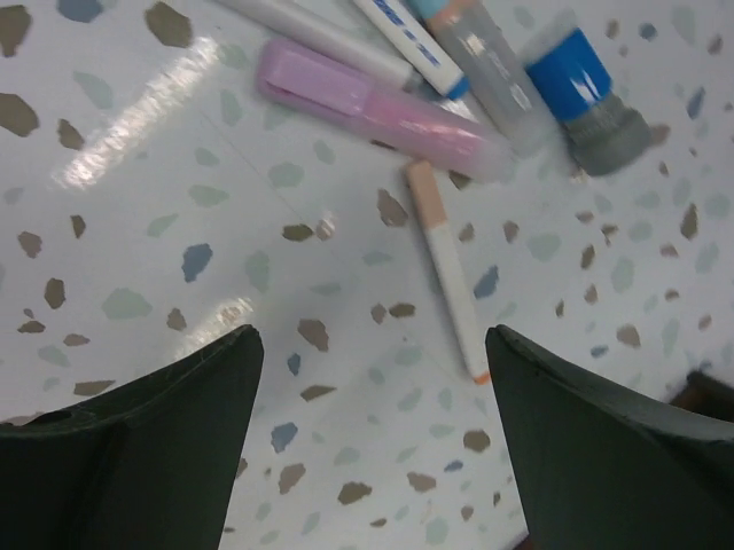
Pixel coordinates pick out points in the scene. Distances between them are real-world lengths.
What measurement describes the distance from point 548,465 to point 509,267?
0.156m

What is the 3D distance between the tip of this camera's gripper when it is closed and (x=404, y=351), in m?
0.095

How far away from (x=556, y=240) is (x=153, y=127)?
204 millimetres

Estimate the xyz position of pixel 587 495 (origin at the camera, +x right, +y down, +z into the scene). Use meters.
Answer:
(0.037, 0.038, 0.079)

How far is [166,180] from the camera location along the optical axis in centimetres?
19.4

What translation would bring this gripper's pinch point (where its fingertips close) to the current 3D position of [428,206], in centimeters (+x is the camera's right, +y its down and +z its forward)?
(2.6, -5.3, 6.2)

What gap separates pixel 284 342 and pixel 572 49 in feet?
0.613

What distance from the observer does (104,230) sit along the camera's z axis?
194 mm

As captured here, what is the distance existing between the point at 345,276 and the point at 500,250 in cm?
8.3

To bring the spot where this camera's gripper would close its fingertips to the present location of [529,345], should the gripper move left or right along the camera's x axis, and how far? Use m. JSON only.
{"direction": "right", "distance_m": 0.043}

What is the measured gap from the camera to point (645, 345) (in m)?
0.277

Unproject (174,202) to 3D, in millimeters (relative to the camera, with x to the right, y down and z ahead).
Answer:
(-88, -35, 197)

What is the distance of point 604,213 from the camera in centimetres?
24.6

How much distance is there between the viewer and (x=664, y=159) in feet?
0.806

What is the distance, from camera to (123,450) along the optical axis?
0.069 metres

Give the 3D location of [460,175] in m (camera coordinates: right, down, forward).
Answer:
(0.042, -0.053, 0.223)

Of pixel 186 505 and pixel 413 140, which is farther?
pixel 413 140

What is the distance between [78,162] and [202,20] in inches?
3.06

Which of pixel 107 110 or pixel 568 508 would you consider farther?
pixel 107 110

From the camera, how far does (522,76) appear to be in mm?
201

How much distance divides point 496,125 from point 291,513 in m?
0.235

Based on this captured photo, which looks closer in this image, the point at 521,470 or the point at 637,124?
the point at 521,470

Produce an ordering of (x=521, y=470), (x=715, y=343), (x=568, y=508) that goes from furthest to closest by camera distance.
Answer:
(x=715, y=343) > (x=521, y=470) > (x=568, y=508)

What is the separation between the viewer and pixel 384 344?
0.780ft

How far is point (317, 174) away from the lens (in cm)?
20.8

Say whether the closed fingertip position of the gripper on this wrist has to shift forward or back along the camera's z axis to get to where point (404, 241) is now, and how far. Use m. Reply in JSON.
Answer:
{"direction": "forward", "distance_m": 0.076}

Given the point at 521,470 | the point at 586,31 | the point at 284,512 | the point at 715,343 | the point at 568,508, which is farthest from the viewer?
the point at 715,343
